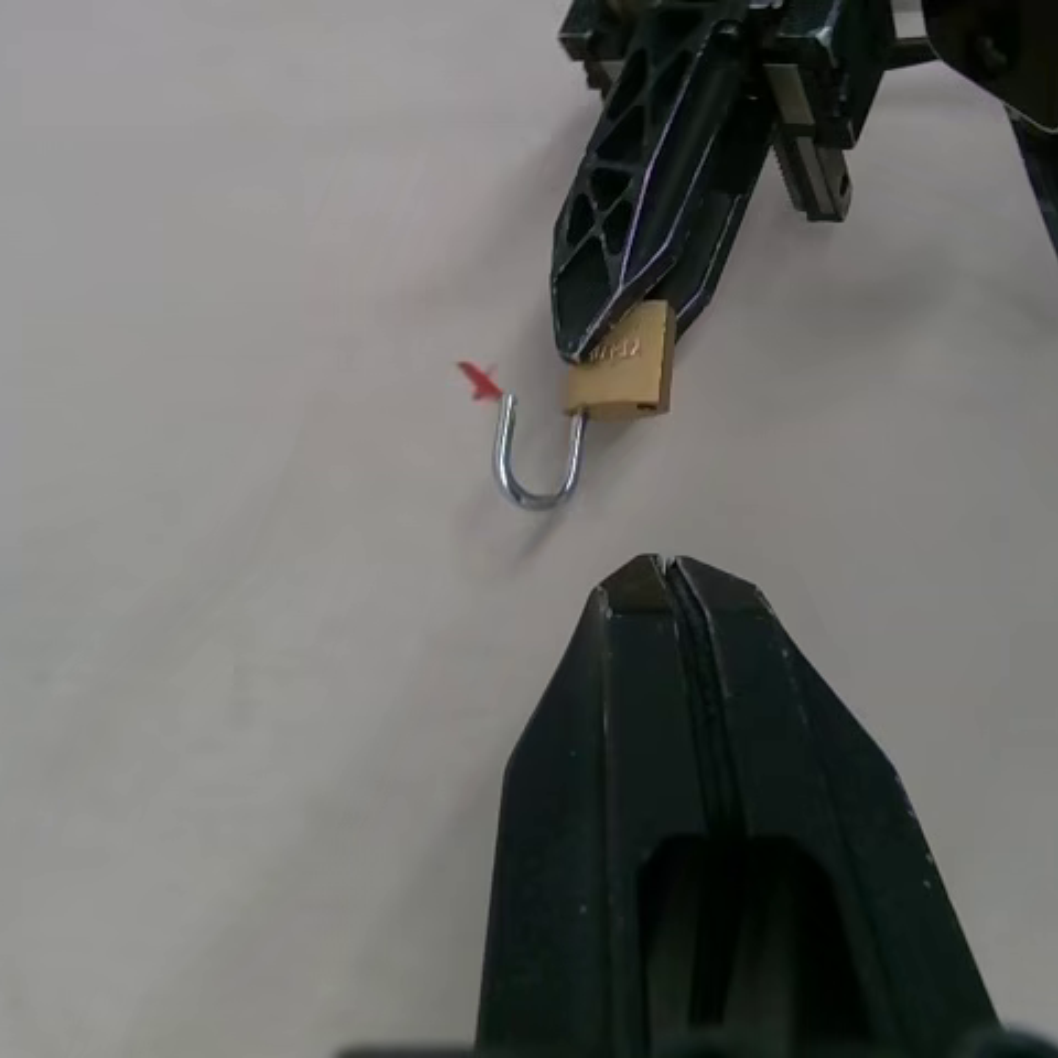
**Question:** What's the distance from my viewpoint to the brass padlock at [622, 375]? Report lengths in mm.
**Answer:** It's about 171 millimetres away.

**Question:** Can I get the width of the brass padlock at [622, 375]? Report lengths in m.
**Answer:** roughly 0.017 metres

